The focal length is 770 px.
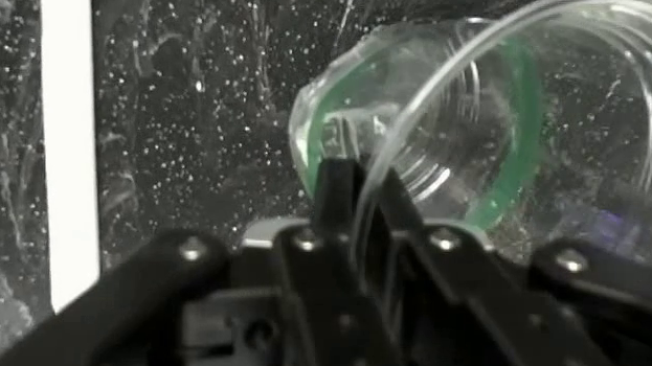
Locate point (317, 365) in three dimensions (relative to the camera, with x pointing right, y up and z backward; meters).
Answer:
(-0.001, -0.021, -0.093)

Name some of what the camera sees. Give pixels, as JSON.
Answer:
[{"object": "green band", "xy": [526, 132]}]

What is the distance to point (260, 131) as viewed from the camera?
0.324 m

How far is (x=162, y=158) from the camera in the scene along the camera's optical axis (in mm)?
310

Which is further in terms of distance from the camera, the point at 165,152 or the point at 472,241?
the point at 165,152

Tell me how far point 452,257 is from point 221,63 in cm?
19.5

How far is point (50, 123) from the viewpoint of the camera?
27.8cm

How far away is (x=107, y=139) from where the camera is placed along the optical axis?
11.68 inches

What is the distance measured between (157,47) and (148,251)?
7.28 inches

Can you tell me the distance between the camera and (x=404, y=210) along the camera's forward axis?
148mm

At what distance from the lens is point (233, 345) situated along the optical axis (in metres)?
0.123

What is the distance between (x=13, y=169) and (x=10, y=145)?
10mm

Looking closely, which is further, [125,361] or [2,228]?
[2,228]

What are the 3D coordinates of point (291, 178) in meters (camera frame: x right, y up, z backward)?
(-0.016, 0.002, -0.339)

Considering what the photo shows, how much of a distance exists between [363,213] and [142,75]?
0.163m

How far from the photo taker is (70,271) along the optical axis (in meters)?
0.306

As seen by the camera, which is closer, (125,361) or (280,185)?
(125,361)

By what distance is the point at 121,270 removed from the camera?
0.381 feet
